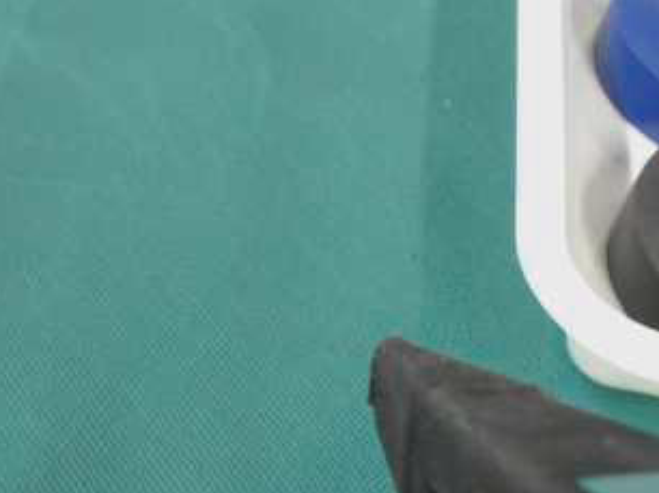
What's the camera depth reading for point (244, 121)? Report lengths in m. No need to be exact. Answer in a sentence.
That's 0.36 m.
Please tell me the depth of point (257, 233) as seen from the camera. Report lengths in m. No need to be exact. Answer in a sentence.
The depth is 0.34 m.
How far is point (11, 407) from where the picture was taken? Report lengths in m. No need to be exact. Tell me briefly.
Estimated at 0.30 m.
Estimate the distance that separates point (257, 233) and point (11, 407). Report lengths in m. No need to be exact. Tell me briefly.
0.08 m
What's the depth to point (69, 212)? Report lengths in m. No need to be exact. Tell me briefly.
0.33 m.
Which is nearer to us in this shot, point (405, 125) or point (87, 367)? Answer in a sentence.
Point (87, 367) is in front.
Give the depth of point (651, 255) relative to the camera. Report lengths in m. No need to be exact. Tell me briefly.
Maybe 0.33 m.
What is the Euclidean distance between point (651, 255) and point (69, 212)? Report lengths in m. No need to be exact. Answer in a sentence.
That's roughly 0.14 m.
